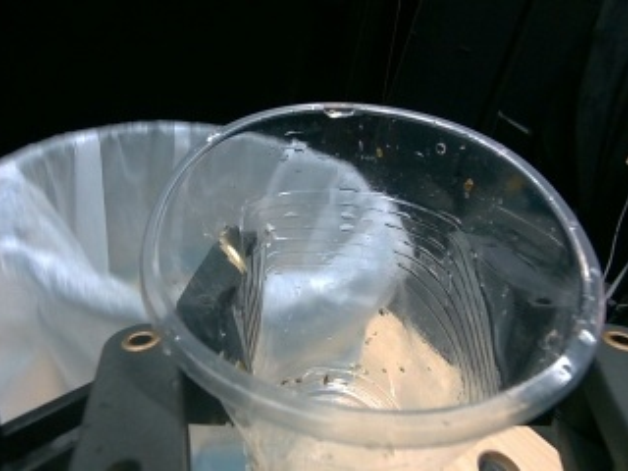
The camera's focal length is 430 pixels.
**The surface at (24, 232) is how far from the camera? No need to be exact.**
0.2 m

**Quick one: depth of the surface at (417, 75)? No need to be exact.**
1.6 m

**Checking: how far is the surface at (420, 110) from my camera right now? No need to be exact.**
1.7 m

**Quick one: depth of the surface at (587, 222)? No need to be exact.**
2.0 m

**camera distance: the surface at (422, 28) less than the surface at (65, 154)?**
Nope

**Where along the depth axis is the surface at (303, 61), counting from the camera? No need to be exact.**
1.6 m

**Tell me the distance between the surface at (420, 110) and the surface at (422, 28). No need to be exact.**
0.3 m

